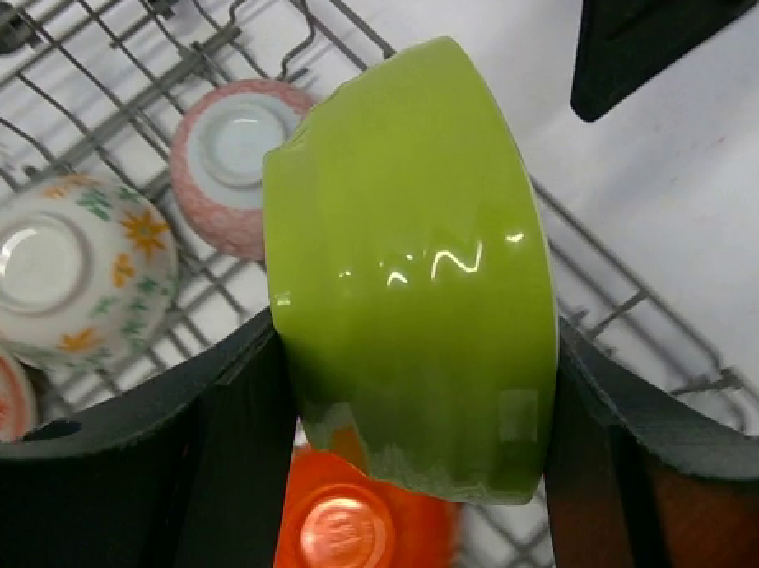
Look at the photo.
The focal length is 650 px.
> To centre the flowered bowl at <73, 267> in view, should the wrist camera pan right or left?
left
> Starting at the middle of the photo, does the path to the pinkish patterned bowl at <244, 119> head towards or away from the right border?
away from
